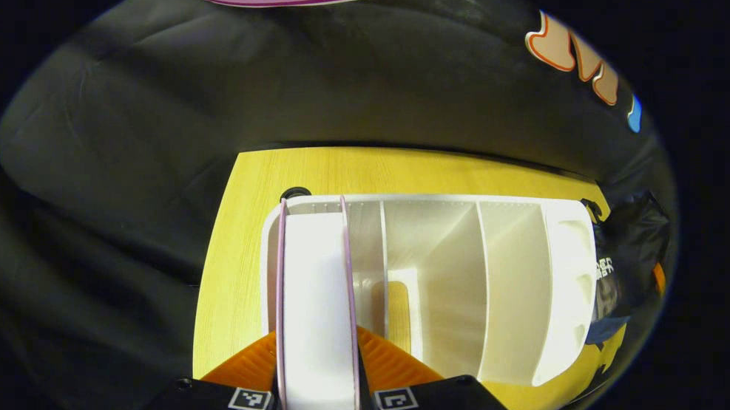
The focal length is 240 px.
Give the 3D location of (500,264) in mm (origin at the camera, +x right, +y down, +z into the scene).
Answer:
(163, 71, 239)

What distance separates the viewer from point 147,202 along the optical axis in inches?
11.77

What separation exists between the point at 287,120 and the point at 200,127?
146 mm

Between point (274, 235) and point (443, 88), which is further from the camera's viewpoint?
point (443, 88)

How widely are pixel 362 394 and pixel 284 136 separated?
400mm

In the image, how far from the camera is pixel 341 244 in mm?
131

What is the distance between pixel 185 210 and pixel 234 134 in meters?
0.207

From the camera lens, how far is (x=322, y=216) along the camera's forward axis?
0.459 feet

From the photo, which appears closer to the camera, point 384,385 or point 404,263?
point 384,385

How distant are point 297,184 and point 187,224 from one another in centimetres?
26.9

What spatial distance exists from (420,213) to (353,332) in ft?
0.359

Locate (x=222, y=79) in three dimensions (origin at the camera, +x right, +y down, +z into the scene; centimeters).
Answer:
(-17.2, -19.7, 22.8)

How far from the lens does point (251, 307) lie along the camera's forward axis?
257 mm

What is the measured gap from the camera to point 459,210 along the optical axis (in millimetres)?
178

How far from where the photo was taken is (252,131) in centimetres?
34.5

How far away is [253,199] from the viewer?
1.142 feet

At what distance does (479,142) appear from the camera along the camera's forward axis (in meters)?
0.400

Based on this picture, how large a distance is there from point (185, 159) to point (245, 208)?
6.51 inches

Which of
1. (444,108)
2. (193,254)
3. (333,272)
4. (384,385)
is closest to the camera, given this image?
(384,385)

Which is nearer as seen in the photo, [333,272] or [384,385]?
[384,385]

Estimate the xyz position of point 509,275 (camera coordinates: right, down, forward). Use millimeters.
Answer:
(168, 81, 221)

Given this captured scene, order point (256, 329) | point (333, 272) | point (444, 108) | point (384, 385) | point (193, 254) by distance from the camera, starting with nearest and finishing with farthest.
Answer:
point (384, 385)
point (333, 272)
point (256, 329)
point (444, 108)
point (193, 254)

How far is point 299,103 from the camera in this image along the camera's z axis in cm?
30.3
